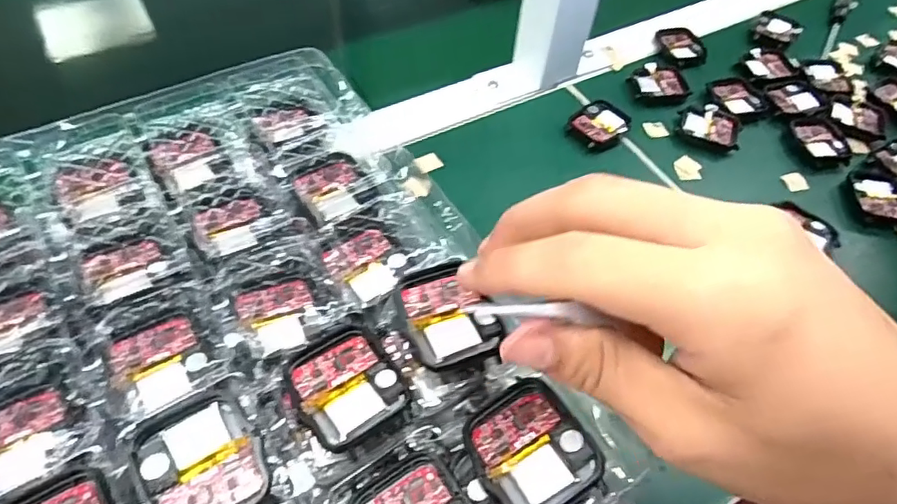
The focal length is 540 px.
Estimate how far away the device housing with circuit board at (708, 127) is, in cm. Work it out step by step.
Edges: (676, 128), (740, 127)
Real size ≈ 5.0 cm
Size in the image = √((740 − 676)² + (128 − 127)²) = 64 px
Depth = focal length × real size ÷ size in the image = 540 × 5.0 ÷ 64 = 42.2 cm
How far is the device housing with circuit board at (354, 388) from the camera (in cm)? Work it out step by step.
Edges: (299, 419), (388, 357)
Real size ≈ 4.1 cm
Size in the image = √((388 − 299)² + (419 − 357)²) = 108 px
Depth = focal length × real size ÷ size in the image = 540 × 4.1 ÷ 108 = 20.5 cm
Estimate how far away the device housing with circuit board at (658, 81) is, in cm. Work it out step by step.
Edges: (627, 83), (687, 83)
Real size ≈ 4.9 cm
Size in the image = 687 − 627 = 60 px
Depth = focal length × real size ÷ size in the image = 540 × 4.9 ÷ 60 = 44.1 cm
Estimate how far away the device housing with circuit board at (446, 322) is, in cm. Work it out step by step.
Edges: (422, 270), (470, 360)
Real size ≈ 4.1 cm
Size in the image = √((470 − 422)² + (360 − 270)²) = 102 px
Depth = focal length × real size ÷ size in the image = 540 × 4.1 ÷ 102 = 21.7 cm
